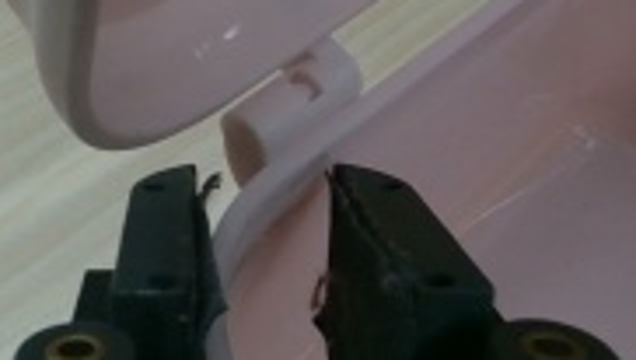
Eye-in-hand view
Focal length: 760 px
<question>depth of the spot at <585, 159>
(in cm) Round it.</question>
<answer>27 centimeters.</answer>
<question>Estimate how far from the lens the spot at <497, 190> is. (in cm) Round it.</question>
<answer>25 centimeters.</answer>
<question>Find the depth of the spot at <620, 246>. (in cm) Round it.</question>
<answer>26 centimeters.</answer>
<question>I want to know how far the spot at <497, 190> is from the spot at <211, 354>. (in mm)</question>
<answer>189 millimeters.</answer>
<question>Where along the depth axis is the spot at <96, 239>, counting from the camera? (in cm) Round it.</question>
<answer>23 centimeters.</answer>
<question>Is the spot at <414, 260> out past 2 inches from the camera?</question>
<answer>Yes.</answer>
